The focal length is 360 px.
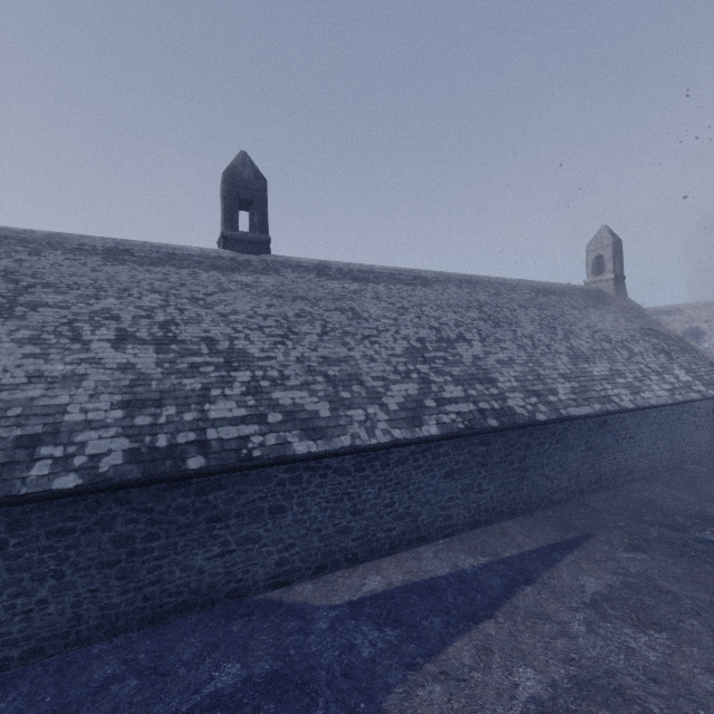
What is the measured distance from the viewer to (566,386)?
43.0 ft

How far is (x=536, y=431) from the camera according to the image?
11312 mm

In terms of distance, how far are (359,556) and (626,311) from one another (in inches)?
850

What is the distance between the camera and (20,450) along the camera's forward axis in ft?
20.7

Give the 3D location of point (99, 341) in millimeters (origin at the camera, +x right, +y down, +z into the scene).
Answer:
(-6201, -363, 8609)

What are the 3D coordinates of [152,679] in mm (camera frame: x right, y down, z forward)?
(-3235, 5103, 5641)

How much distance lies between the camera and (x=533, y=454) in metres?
11.3

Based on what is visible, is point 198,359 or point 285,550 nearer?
point 285,550

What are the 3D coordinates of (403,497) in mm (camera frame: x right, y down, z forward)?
(1189, 3597, 9172)

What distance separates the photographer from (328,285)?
1421 centimetres

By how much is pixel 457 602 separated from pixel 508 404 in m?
6.02

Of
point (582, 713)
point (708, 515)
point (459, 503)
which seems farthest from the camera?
point (708, 515)

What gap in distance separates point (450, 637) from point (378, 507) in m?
3.02

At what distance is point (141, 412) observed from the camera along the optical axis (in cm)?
751

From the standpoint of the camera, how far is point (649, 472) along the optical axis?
1411cm

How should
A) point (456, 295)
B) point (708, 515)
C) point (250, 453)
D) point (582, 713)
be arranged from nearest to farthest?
1. point (582, 713)
2. point (250, 453)
3. point (708, 515)
4. point (456, 295)

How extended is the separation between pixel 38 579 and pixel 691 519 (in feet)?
52.4

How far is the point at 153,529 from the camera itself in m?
6.77

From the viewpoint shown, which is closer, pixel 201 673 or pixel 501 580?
pixel 201 673

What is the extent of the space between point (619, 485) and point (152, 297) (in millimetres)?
17283

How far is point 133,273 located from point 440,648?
12.4 m

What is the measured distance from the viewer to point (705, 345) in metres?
28.1
